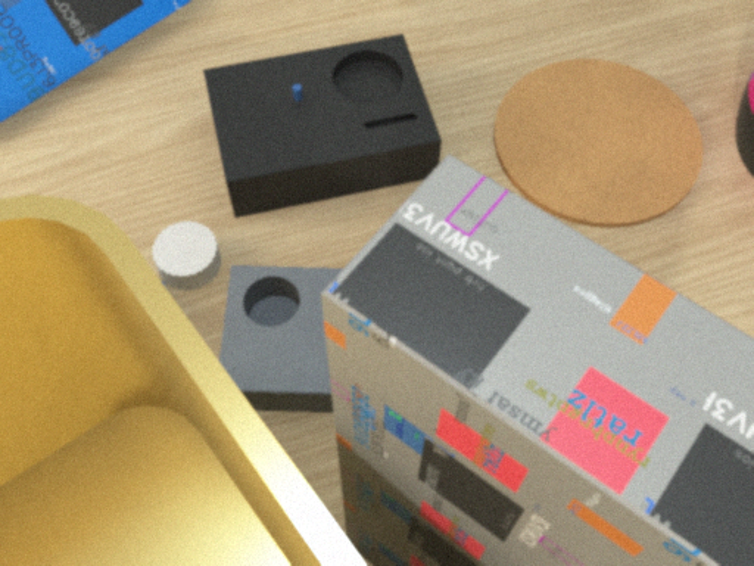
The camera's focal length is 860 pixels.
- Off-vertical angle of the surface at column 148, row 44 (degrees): 90°
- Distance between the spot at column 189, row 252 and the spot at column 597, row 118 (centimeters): 21.5cm
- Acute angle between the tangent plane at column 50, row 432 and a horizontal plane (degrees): 90°
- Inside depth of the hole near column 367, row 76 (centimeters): 0.7cm
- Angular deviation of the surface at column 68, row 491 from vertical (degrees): 90°
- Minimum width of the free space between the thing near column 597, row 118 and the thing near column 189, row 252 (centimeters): 14.4cm
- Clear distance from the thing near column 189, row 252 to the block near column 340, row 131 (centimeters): 1.7cm
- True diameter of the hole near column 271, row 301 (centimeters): 2.4cm
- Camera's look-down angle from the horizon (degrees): 61°
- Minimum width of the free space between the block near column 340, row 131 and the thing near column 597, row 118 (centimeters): 3.2cm
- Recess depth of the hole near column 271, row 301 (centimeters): 1.8cm
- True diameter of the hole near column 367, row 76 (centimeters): 3.4cm
